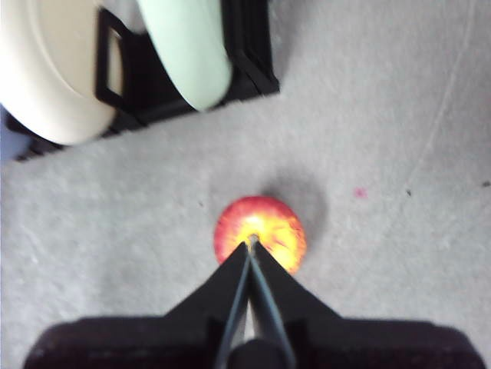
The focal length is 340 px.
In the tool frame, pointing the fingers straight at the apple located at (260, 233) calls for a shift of 0.7 centimetres right and 5.9 centimetres down.
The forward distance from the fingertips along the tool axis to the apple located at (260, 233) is 11.8 centimetres.
